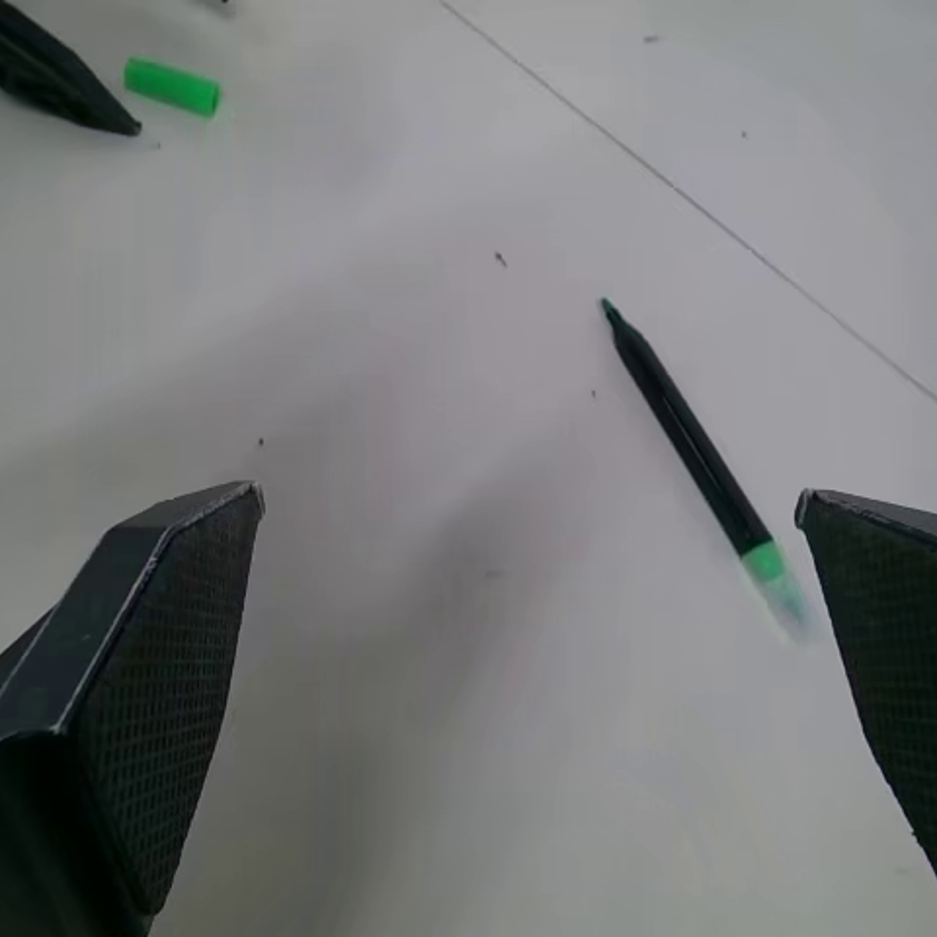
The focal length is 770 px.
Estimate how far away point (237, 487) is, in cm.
10.2
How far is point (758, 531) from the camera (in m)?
0.248
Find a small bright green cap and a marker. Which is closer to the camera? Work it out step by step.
Small bright green cap: at (153, 79), depth ≈ 28.3 cm
Marker: at (738, 518), depth ≈ 25.0 cm
Depths: 25.0 < 28.3
Answer: marker
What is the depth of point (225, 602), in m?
0.088
